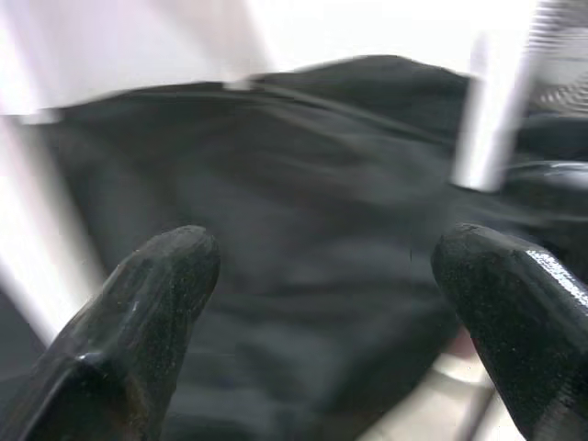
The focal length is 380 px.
- farthest of pixel <525, 382> and pixel <209, 253>: pixel <209, 253>
- Distance (pixel <525, 285>, pixel <154, 342>) (inches): 3
- lens-to-pixel <525, 285> distance (inches): 3
- measured distance pixel <209, 253> to pixel <548, 288> (inches): 3
- depth to pixel <514, 301> (inches): 3
